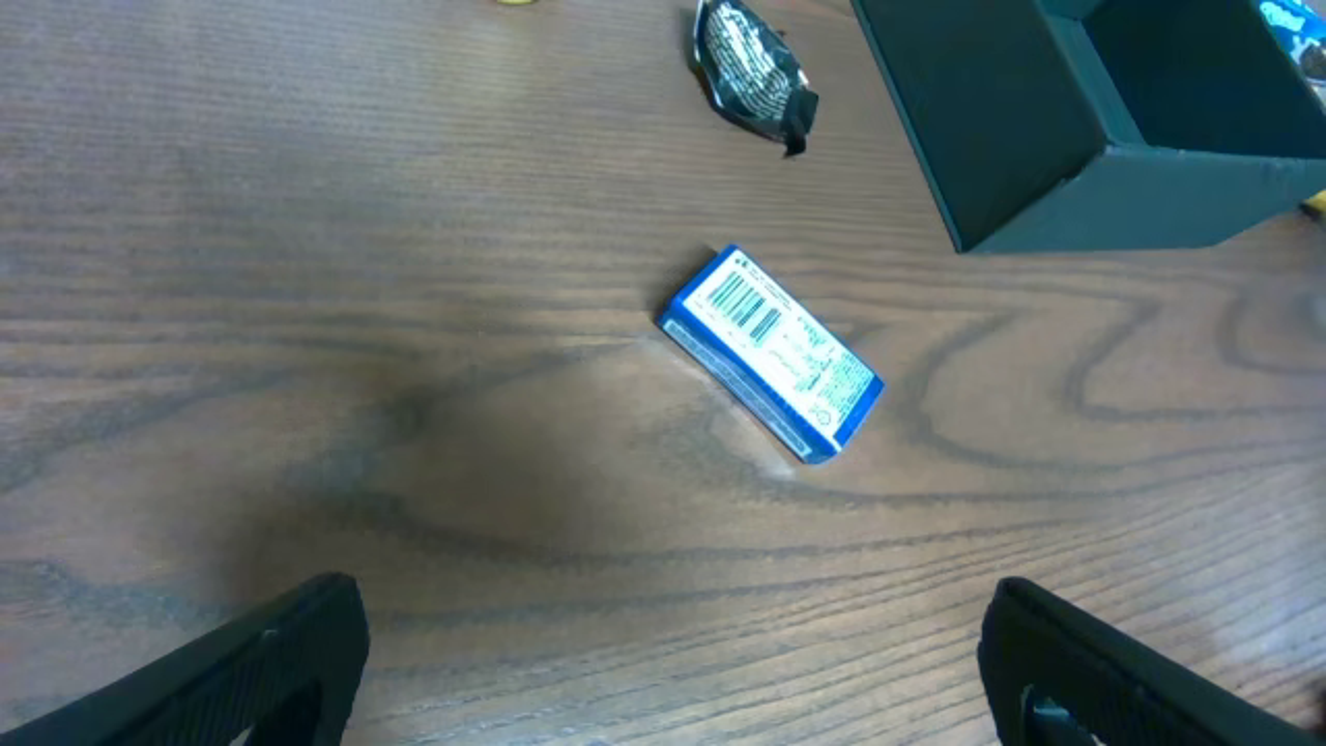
width (the small blue box seen at x=780, y=361) ... 3.9 cm
the small blue box seen at x=780, y=361 real-world length ... 7.6 cm
